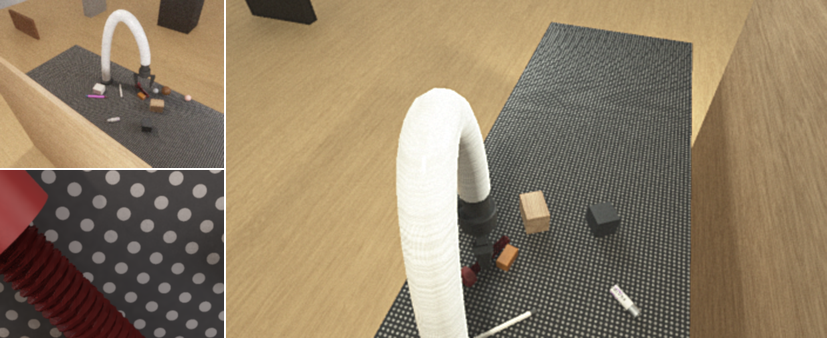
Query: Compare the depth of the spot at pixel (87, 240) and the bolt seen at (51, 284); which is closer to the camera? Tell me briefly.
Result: Going with the bolt seen at (51, 284).
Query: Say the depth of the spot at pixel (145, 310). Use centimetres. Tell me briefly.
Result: I'd say 15.9 cm.
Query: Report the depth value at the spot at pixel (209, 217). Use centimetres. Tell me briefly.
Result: I'd say 14.3 cm.
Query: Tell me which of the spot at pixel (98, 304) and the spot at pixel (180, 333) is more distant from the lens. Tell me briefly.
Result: The farther one is the spot at pixel (180, 333).
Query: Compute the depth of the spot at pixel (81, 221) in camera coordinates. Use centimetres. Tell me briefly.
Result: 14.1 cm.
